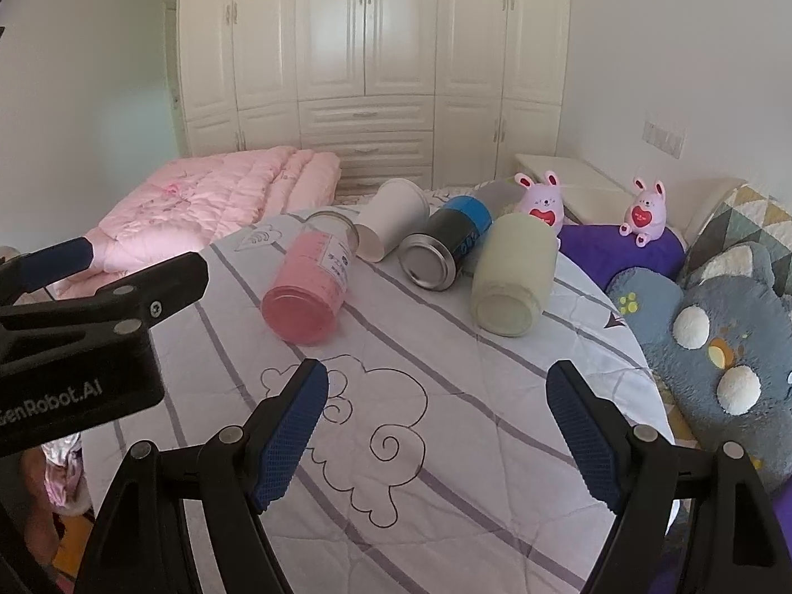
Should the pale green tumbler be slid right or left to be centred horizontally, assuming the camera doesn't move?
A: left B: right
A: left
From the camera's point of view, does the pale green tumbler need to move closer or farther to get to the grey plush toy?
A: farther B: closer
A: farther
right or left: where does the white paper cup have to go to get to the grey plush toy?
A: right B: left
A: right
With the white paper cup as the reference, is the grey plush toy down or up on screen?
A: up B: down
B: down
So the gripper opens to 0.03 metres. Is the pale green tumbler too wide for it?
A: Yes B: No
A: Yes
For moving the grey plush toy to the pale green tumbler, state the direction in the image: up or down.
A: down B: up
B: up
